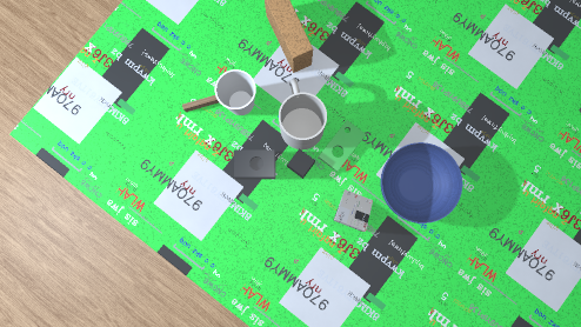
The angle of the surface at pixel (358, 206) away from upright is 46°.
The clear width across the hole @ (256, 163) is 0.024 m.
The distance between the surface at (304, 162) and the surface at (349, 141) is 0.095 m.
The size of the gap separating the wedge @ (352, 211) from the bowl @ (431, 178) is 0.030 m.
